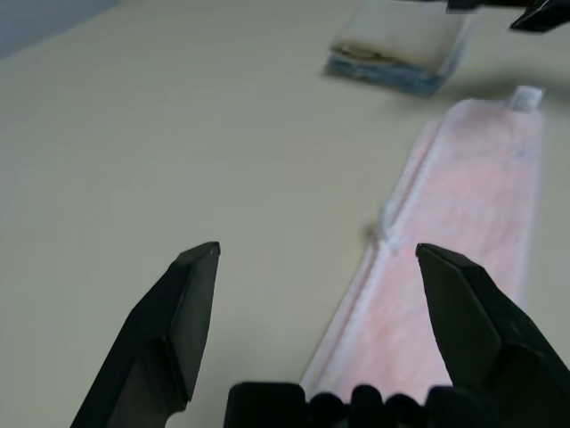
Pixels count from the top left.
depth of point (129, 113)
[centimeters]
51.0cm
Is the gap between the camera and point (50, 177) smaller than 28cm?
Nope
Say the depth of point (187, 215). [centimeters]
36.8cm
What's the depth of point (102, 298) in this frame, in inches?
12.3in
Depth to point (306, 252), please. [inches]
12.8in
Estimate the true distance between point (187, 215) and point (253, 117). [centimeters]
18.1cm
